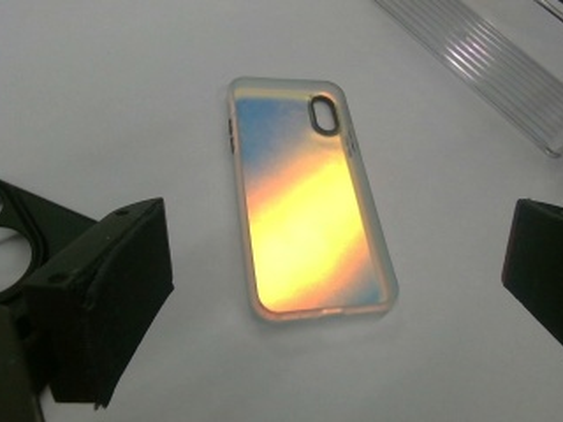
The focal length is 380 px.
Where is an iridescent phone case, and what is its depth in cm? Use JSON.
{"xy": [319, 266], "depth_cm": 19.2}
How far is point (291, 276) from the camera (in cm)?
18.6
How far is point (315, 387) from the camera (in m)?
0.165
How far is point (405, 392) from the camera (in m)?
0.172
